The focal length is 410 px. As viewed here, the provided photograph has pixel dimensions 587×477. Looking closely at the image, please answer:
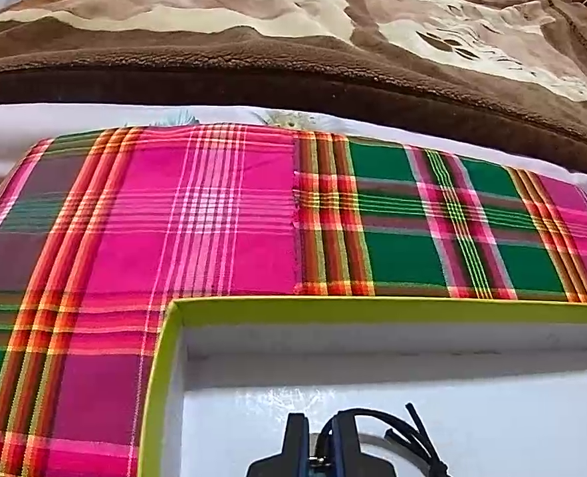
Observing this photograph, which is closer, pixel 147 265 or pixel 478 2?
pixel 147 265

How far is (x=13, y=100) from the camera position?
1.113 ft

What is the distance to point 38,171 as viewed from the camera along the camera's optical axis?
0.212 m

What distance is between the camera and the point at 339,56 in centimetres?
37.1

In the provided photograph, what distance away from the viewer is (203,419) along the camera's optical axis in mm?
125

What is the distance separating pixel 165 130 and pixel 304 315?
166 millimetres

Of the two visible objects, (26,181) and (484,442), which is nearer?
(484,442)

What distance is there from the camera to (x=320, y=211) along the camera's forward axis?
202mm

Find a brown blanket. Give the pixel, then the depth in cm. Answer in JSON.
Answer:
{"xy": [291, 28], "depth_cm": 56.2}

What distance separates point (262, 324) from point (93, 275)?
8.6 cm

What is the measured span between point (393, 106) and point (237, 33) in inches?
10.79

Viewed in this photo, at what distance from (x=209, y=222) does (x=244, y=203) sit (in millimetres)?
21

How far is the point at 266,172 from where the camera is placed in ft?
0.717

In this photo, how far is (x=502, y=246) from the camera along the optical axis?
7.96 inches

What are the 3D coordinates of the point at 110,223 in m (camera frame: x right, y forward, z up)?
(-0.089, 0.186, 0.010)

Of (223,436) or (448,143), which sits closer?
(223,436)

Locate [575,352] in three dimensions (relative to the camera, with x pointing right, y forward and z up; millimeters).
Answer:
(131, 152, -47)

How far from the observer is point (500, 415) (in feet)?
0.435
